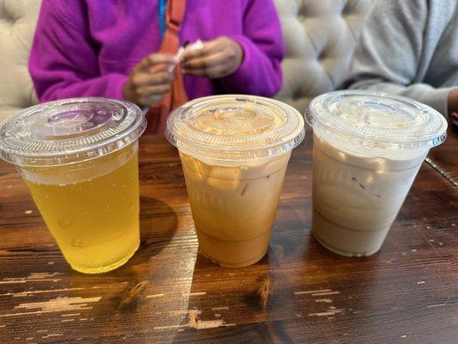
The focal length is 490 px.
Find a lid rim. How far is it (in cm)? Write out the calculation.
Location: (376, 139)
Opposite edges: (306, 110), (445, 132)
Span in the image = √((445 − 306)² + (132 − 110)²) = 141 px
Real span ≈ 10.1 cm
Distance from the camera = focal length × real span ÷ span in the image = 490 × 10.1 ÷ 141 = 35.1 cm
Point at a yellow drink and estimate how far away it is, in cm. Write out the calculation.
Location: (90, 208)
Opposite edges: (75, 165), (112, 268)
Span in the image = √((112 − 75)² + (268 − 165)²) = 109 px
Real span ≈ 8.2 cm
Distance from the camera = focal length × real span ÷ span in the image = 490 × 8.2 ÷ 109 = 36.9 cm
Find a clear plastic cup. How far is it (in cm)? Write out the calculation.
Location: (235, 169)
Opposite edges: (233, 266), (236, 95)
Span in the image = √((236 − 233)² + (266 − 95)²) = 171 px
Real span ≈ 12.6 cm
Distance from the camera = focal length × real span ÷ span in the image = 490 × 12.6 ÷ 171 = 36.1 cm
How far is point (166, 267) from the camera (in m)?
0.386
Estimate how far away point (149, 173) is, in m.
0.493
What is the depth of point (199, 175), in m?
0.354
